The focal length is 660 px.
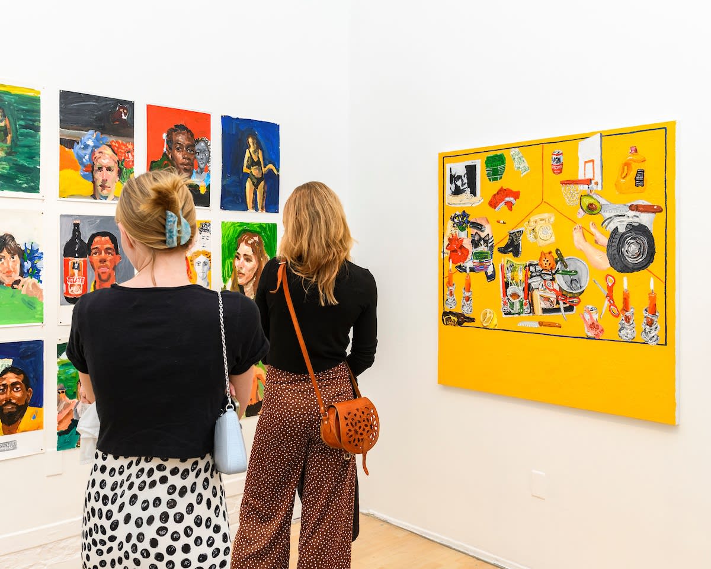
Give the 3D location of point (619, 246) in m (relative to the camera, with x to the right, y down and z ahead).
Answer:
(1.07, -0.15, 2.69)

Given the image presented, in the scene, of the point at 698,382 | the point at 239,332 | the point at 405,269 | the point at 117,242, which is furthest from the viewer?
the point at 405,269

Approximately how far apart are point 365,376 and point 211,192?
53.2 inches

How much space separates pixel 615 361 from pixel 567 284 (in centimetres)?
38

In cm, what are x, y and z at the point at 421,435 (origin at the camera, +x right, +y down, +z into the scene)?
(35, 79, 350)

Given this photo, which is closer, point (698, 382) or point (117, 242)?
point (698, 382)

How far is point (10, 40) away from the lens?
268 cm

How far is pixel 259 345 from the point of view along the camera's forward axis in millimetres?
1599

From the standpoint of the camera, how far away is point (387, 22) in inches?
143

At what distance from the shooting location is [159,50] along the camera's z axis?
3115 mm

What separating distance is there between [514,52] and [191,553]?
252 centimetres

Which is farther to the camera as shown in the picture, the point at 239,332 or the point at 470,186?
the point at 470,186

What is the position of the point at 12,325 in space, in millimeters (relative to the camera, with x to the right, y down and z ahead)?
(-1396, 168, 2705)

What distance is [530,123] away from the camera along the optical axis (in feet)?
9.84

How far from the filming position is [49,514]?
2.84 metres

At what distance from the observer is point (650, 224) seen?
2605mm

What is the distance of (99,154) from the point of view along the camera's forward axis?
2.91 metres

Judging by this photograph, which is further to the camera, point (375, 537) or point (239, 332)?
point (375, 537)

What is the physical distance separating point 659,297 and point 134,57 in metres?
2.49

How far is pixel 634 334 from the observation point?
266 cm

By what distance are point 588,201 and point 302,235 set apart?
1243 millimetres

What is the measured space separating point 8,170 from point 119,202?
1.47 m

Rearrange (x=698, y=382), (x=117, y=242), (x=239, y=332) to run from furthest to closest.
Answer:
(x=117, y=242), (x=698, y=382), (x=239, y=332)
